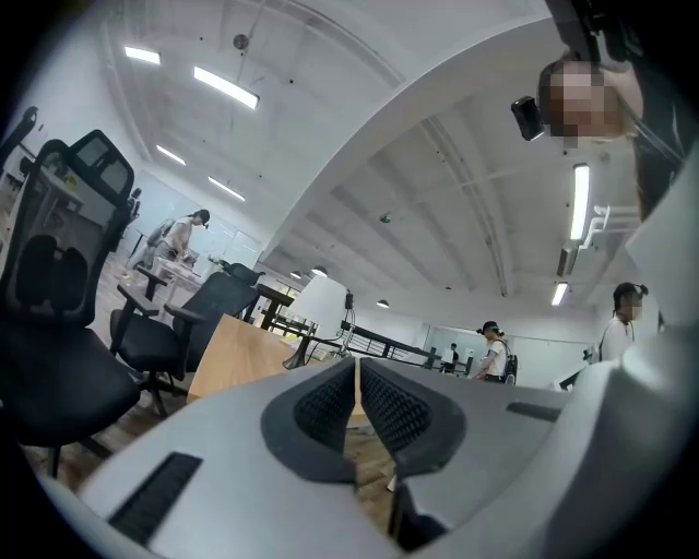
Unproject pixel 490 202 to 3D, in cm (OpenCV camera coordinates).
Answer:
(224.6, -122.2, 205.7)

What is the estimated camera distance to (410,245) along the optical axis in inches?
173.24

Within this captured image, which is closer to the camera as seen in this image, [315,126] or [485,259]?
[315,126]

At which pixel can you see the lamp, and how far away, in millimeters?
[320, 301], 562 millimeters

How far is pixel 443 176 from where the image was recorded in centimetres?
223.4

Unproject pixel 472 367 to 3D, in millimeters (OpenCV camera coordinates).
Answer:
(3907, 2897, 4260)

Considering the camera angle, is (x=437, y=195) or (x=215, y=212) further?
(x=215, y=212)

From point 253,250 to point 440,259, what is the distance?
5.973 m

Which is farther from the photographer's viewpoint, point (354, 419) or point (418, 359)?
point (418, 359)

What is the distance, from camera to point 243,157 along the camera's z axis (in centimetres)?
331.7

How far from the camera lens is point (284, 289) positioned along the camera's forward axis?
7226 millimetres

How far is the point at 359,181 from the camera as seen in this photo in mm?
3100

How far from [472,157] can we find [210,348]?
9.697 feet

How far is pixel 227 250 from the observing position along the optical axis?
4.558 m

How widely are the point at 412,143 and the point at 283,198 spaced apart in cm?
398.1

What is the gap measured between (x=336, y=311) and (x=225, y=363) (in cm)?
38.8

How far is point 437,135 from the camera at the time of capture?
1547 mm

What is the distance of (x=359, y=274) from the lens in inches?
289.27
